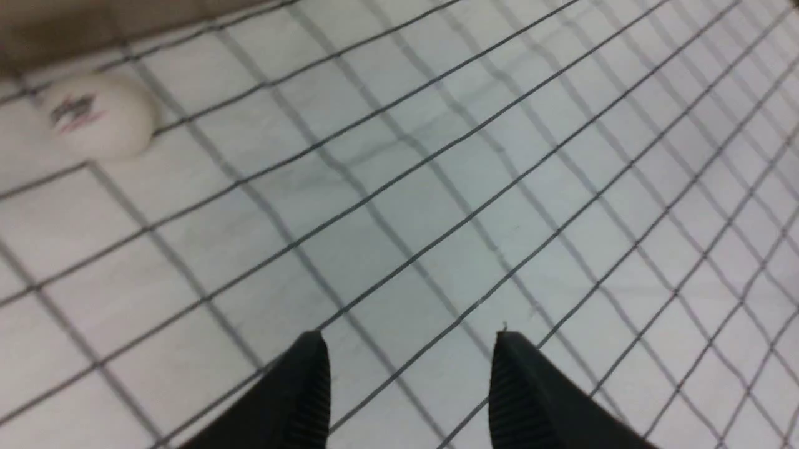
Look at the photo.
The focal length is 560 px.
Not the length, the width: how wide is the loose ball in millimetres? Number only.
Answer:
35
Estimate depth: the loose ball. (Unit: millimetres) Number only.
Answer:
217
